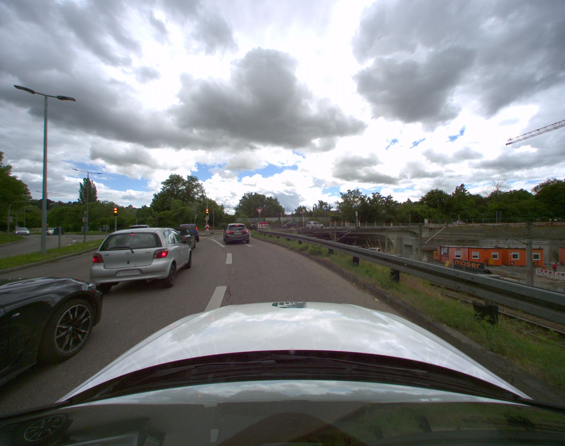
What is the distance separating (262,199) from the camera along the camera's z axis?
74.5 meters

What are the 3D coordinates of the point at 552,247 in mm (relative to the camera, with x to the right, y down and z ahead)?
(49157, 4681, 39044)

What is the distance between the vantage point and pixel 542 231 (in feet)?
135

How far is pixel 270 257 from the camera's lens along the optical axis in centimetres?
955

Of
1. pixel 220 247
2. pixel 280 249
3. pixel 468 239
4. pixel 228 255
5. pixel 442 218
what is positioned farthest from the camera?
pixel 442 218

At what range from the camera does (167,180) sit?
2015 inches

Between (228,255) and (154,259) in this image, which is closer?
(154,259)

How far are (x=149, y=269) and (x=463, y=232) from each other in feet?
183

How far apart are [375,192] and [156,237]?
64.8 m

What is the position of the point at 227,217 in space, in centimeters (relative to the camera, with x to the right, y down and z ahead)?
(-1326, -107, 4766)

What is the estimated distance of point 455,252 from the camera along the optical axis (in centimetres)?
3342

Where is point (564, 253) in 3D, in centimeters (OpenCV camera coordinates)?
(4621, 518, 3517)

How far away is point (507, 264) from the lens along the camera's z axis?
34.1 m

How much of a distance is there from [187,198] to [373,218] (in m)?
50.7

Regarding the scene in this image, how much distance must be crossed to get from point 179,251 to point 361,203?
59.2 metres

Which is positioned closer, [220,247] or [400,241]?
[220,247]

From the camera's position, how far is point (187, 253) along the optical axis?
7.29 m

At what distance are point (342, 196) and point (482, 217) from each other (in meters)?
37.7

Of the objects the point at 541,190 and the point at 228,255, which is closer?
the point at 228,255

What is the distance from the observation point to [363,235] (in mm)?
47999

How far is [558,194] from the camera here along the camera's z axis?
5356cm

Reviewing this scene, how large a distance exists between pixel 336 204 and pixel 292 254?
178 feet

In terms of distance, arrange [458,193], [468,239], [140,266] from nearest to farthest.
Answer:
[140,266] < [468,239] < [458,193]
